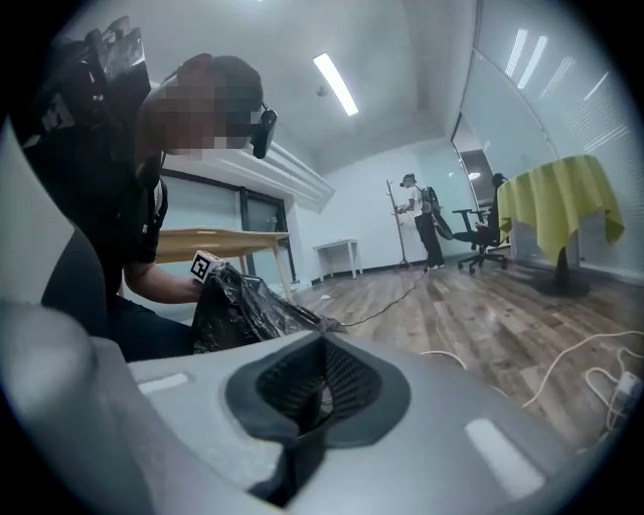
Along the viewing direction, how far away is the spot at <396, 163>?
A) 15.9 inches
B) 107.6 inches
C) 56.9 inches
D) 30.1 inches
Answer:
B
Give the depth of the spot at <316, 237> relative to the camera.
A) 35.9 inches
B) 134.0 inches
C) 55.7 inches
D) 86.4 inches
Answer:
B
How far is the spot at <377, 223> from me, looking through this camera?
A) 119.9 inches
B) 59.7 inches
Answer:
A
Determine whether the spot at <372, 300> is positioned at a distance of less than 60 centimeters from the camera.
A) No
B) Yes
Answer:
A
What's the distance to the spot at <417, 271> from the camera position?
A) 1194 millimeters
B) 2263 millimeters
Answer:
B
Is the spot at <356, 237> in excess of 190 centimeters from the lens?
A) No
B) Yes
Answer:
B
